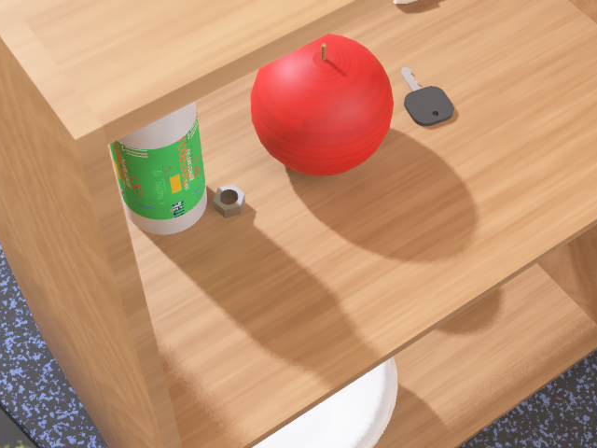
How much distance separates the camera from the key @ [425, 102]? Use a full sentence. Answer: The depth of the key @ [425, 102] is 60.3 centimeters.
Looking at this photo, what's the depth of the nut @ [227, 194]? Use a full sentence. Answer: The nut @ [227, 194] is at a depth of 56.2 centimeters.
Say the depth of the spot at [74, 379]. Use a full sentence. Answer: The spot at [74, 379] has a depth from the camera of 72.4 centimeters.
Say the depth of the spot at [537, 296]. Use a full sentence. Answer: Relative to the camera, the spot at [537, 296] sits at a depth of 83.8 centimeters.
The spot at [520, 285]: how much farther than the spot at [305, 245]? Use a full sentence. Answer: The difference in camera distance, the spot at [520, 285] minus the spot at [305, 245], is 29.6 centimeters.
